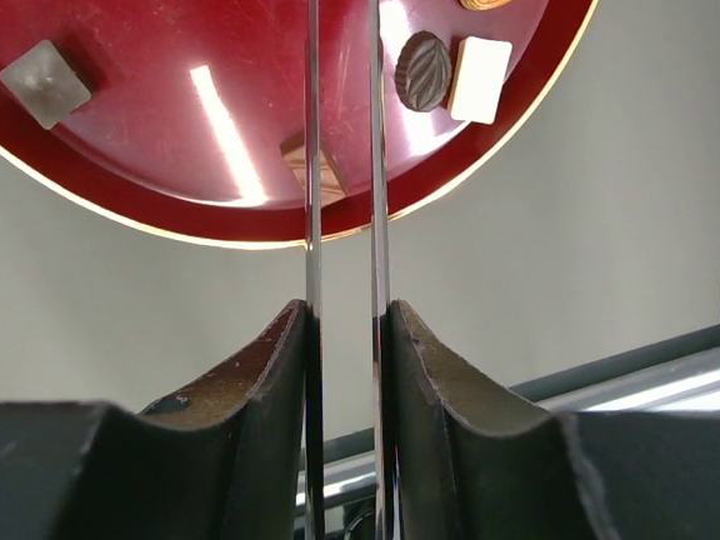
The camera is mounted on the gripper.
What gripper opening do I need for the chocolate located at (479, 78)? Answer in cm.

2.3 cm

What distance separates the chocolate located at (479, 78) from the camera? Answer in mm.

222 mm

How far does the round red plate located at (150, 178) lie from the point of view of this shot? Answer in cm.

24.0 cm

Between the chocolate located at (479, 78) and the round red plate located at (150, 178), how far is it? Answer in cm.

16.4 cm

